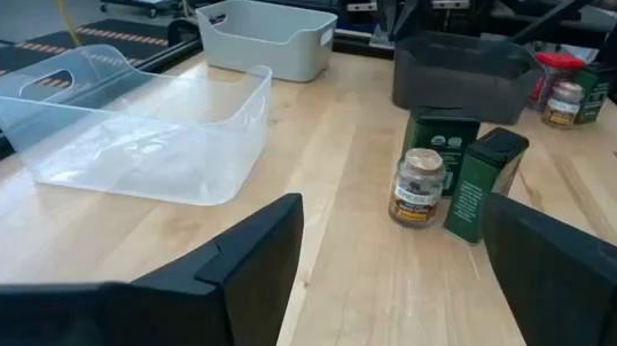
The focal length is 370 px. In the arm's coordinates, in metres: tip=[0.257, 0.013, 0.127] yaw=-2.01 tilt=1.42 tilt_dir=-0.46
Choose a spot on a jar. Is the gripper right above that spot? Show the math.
Jar: pixel (419, 188)
Spot straight below the gripper: below the picture
Offset right in the picture: about 0.051 m
Offset up in the picture: about 0.159 m
Picture right, in the arm's axes = (cos(yaw), sin(yaw)) = (cos(-2.01), sin(-2.01)) = (-0.425, -0.905)
Picture up, in the arm's axes = (-sin(yaw), cos(yaw)) = (0.905, -0.425)
Move = offset right * picture right + offset up * picture up = 0.051 * (-0.425, -0.905) + 0.159 * (0.905, -0.425) = (0.122, -0.114) m
Target = tip + move = (0.257, 0.013) + (0.122, -0.114) = (0.379, -0.101) m
Length of the move = sqrt(0.122^2 + (-0.114)^2) = 0.167 m
Lined up (within 0.02 m)? 0.167 >= 0.02, so no
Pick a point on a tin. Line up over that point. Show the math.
Tin: pixel (470, 197)
Spot straight below the gripper: below the picture
Offset right in the picture: about 0.089 m
Offset up in the picture: about 0.147 m
Picture right, in the arm's axes = (cos(yaw), sin(yaw)) = (cos(-2.01), sin(-2.01)) = (-0.425, -0.905)
Picture up, in the arm's axes = (-sin(yaw), cos(yaw)) = (0.905, -0.425)
Move = offset right * picture right + offset up * picture up = 0.089 * (-0.425, -0.905) + 0.147 * (0.905, -0.425) = (0.095, -0.143) m
Target = tip + move = (0.257, 0.013) + (0.095, -0.143) = (0.352, -0.130) m
Length of the move = sqrt(0.095^2 + (-0.143)^2) = 0.172 m
Lined up to begin with (within 0.02 m)? 0.172 >= 0.02, so no
